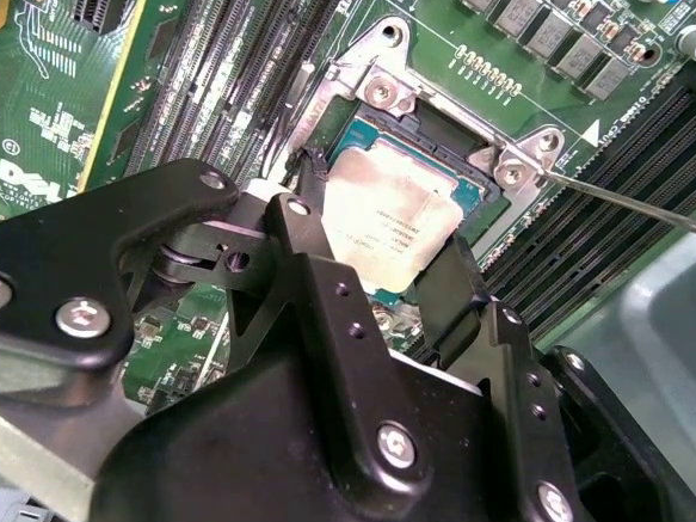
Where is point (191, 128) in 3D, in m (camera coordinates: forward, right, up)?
(0.137, -0.046, 0.039)

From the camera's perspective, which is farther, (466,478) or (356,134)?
(356,134)

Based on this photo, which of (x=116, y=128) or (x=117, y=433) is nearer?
(x=117, y=433)

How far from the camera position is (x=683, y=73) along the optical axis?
0.13 meters

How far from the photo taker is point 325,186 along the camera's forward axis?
0.435 ft

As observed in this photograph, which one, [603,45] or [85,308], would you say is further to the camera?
[603,45]

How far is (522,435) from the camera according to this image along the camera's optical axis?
0.08m

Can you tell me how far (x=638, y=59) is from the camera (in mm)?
126

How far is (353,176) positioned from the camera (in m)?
0.14

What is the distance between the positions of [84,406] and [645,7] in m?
0.15

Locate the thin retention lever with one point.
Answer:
[629,202]

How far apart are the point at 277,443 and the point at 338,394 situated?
0.035ft

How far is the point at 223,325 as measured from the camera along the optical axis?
0.618 feet

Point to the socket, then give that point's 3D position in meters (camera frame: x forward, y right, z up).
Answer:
(435,146), at (0.140, 0.026, 0.034)

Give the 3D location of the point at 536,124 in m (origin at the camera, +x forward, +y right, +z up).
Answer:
(0.138, 0.055, 0.040)

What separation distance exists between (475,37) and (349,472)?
112 millimetres

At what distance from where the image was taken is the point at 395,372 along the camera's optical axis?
77 mm

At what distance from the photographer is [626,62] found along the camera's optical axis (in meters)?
0.13

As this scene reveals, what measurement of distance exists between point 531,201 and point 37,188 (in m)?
0.16

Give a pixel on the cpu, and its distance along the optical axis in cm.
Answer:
(393, 212), 14.5 cm
